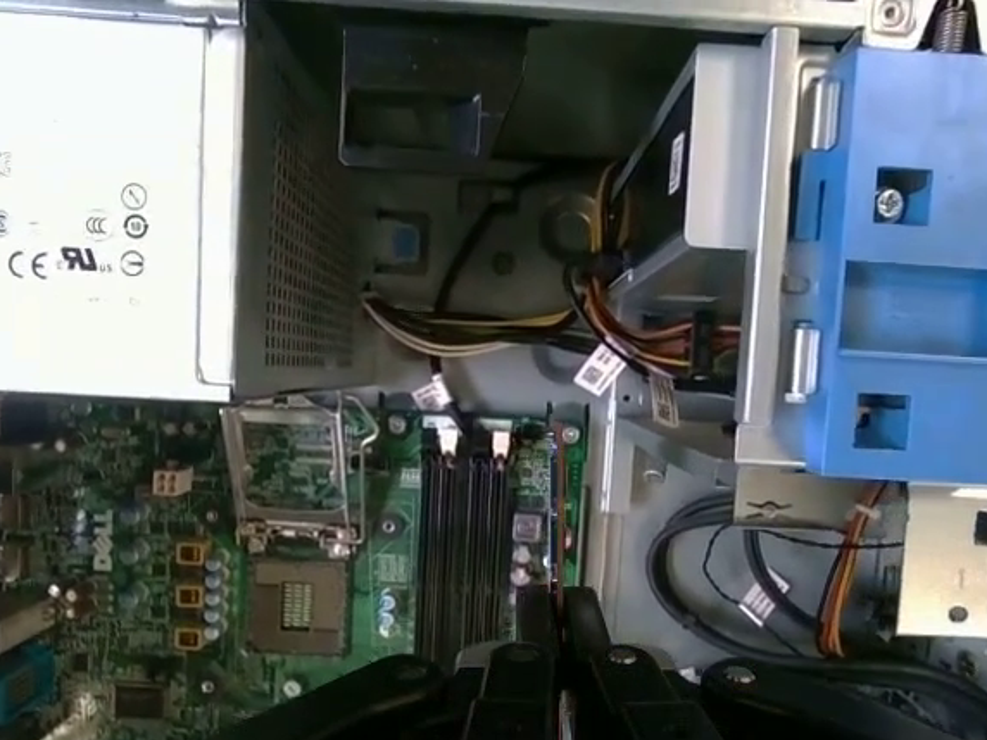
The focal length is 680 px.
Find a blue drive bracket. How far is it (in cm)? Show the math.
Position in the image: (920, 206)
Edge pixels: (893, 478), (933, 52)
Size in pixels = sqrt((933 - 893)**2 + (478 - 52)**2) = 428 px
Real size ~ 8.1 cm
Distance from the camera = focal length * real size / size in pixels = 680 * 8.1 / 428 = 12.9 cm
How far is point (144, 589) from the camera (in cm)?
28.7
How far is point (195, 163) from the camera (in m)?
0.138
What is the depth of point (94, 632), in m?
0.290
